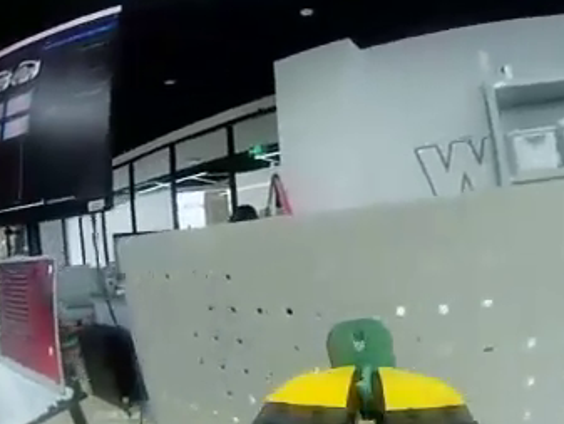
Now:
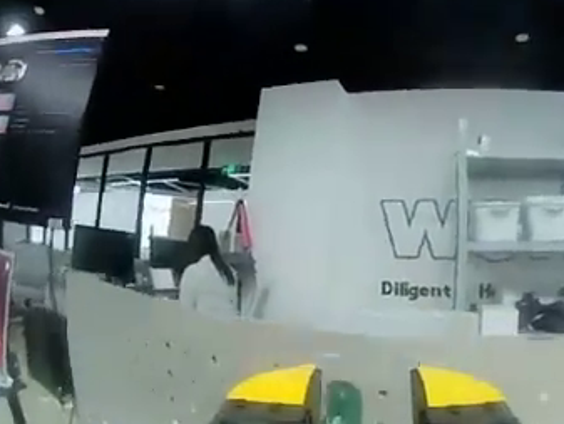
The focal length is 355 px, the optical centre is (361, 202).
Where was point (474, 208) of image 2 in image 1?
[510, 139]
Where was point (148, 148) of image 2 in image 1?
[170, 147]
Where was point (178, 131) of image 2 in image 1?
[197, 123]
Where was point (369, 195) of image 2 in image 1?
[401, 146]
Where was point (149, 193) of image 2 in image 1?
[180, 192]
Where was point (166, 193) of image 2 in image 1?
[197, 189]
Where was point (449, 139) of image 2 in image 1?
[471, 75]
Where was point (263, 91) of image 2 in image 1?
[276, 64]
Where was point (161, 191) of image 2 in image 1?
[192, 188]
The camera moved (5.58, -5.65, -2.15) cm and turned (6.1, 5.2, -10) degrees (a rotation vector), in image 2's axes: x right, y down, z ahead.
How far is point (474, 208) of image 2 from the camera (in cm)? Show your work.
Match in image 1: (510, 139)
Lens distortion: too large to triangulate
Estimated depth ≈ 202.5 cm
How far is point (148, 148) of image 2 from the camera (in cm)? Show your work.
Match in image 1: (170, 147)
Lens distortion: too large to triangulate
Estimated depth ≈ 432.9 cm
